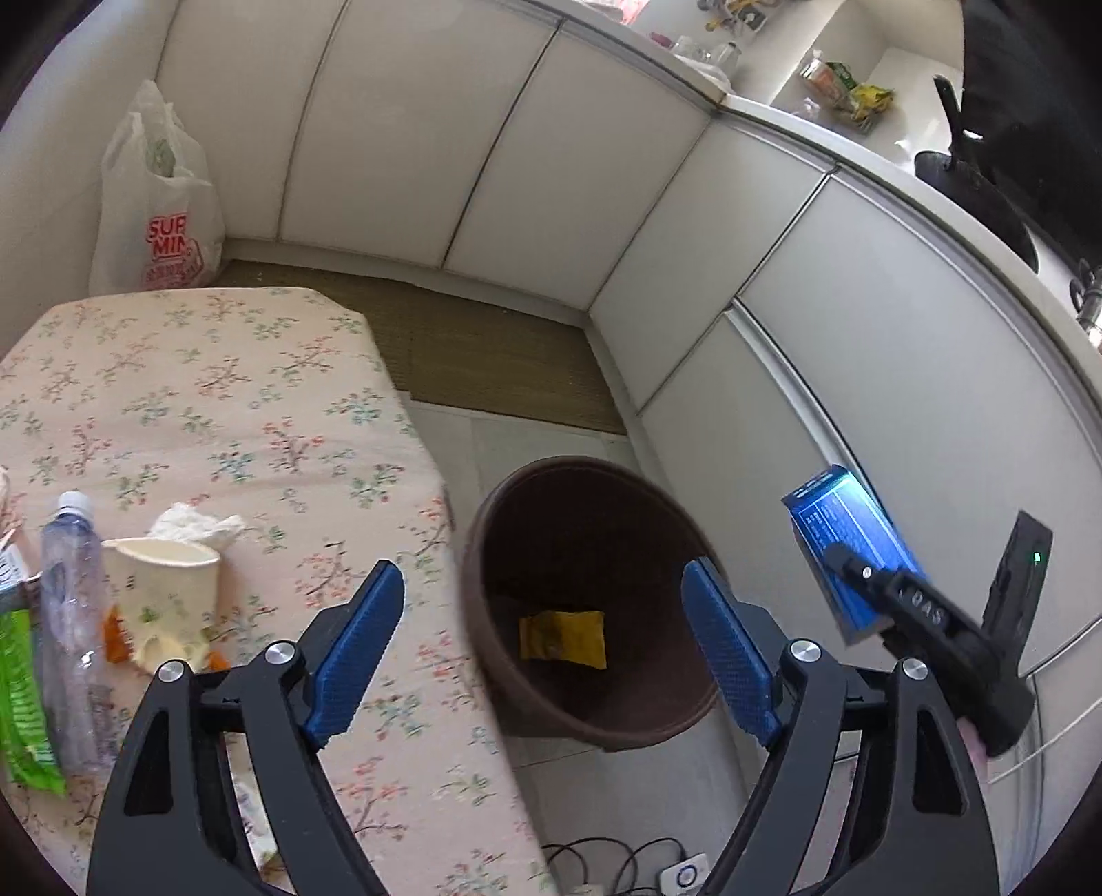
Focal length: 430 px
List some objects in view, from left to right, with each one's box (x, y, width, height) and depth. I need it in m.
- crumpled white tissue: [148, 502, 99, 50]; 0.190 m
- brown trash bin: [461, 456, 258, 294]; 0.461 m
- blue box: [783, 465, 142, 179]; 0.234 m

